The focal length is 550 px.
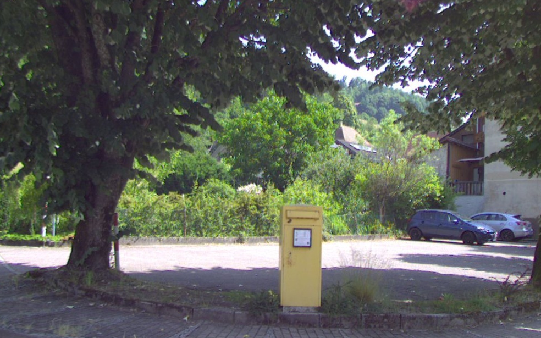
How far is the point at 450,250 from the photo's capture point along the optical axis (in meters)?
19.8

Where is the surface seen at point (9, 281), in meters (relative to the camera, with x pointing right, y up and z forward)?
(-4.02, -1.66, 8.04)

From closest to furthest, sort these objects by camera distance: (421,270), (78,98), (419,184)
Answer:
(78,98) < (421,270) < (419,184)

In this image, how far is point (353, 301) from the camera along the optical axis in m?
6.71

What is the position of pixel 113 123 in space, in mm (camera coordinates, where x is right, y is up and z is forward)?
(-2253, 630, 7765)

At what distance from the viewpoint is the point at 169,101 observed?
26.4 ft

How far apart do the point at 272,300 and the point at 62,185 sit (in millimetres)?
3438

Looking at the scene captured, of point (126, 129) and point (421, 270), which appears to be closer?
point (126, 129)

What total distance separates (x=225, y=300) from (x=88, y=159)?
2776 mm

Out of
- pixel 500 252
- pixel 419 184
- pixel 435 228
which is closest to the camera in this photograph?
pixel 500 252

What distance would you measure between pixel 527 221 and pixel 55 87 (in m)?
26.8

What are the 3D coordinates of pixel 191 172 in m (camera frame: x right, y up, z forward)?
(-6.07, -0.27, 41.61)

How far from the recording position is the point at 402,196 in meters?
27.7

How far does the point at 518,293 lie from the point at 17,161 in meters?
7.93

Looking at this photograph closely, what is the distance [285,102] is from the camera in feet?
30.7

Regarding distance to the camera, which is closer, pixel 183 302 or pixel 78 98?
pixel 183 302

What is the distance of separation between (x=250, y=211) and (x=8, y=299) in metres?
13.1

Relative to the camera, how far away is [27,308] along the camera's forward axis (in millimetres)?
6455

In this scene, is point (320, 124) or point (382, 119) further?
point (320, 124)

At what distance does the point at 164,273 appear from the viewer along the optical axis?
10.3 metres

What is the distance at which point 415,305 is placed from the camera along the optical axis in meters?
7.28

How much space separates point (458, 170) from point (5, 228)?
2715 centimetres

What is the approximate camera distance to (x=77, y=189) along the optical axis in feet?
23.8
